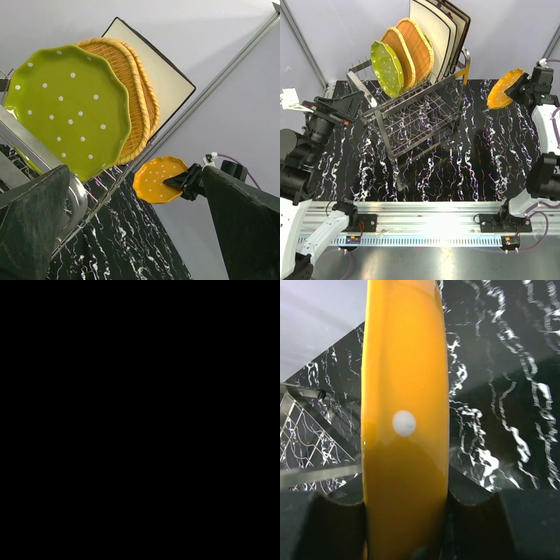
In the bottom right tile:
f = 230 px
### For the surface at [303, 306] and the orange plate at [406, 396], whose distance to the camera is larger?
The surface at [303, 306] is farther.

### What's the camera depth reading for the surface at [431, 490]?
Depth: 7.7 cm.

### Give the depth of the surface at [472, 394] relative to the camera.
Approximately 37.5 cm.

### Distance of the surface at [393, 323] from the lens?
The camera is 7.2 cm from the surface at [393, 323].

